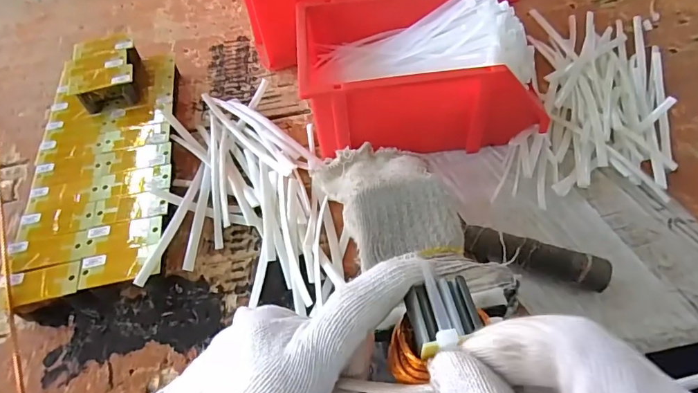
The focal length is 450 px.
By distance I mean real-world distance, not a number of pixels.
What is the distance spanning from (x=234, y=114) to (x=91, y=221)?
0.642 ft

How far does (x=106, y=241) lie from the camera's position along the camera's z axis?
0.424m

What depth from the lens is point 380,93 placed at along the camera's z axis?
421mm

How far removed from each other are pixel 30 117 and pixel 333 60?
1.331ft

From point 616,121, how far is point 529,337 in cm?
41.8

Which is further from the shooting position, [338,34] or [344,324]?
[338,34]

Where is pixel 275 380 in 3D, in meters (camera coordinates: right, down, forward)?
(-0.030, 0.076, 0.190)

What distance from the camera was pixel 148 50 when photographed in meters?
0.648

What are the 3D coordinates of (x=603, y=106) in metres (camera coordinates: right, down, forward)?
(0.281, -0.099, 0.495)

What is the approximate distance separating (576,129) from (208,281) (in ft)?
1.357

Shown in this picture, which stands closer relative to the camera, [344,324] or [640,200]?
[344,324]

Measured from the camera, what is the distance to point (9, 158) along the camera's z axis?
538 mm

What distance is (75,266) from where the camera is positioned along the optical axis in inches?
16.12

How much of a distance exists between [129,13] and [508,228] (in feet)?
2.148

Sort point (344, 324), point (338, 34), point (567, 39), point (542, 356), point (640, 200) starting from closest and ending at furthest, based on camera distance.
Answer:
point (542, 356), point (344, 324), point (640, 200), point (338, 34), point (567, 39)

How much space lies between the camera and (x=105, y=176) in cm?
47.1

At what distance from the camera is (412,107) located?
1.447 feet

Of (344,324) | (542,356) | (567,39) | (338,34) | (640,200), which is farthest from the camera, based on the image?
(567,39)

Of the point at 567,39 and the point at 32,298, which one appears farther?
the point at 567,39

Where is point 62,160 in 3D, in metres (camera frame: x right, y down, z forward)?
(-0.308, -0.039, 0.486)

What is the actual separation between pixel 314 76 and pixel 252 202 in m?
0.165

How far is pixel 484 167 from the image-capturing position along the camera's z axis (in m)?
0.485

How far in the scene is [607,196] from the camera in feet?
1.488
